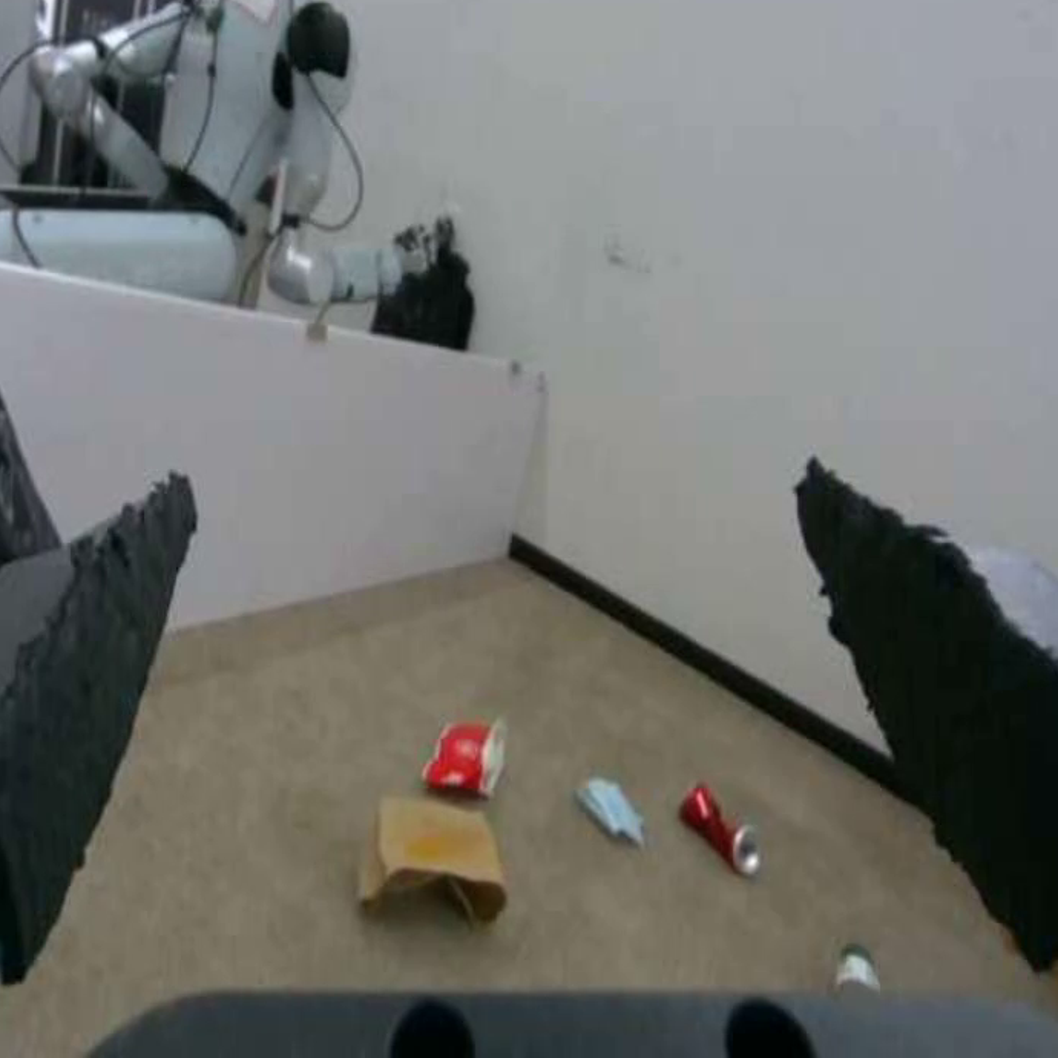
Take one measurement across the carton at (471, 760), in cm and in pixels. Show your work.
Physical size ≈ 11.2 cm
Endpoints: (428, 760), (503, 760)
Size in the image = 503 − 428 = 75 px
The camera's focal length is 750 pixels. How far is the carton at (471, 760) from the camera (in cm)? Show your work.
Distance = focal length × physical size ÷ size in the image = 750 × 11.2 ÷ 75 = 112.0 cm
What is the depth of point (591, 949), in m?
0.904
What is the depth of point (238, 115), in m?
1.523
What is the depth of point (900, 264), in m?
1.527
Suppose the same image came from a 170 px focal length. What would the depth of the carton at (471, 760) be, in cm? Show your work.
Distance = focal length × physical size ÷ size in the image = 170 × 11.2 ÷ 75 = 25.4 cm
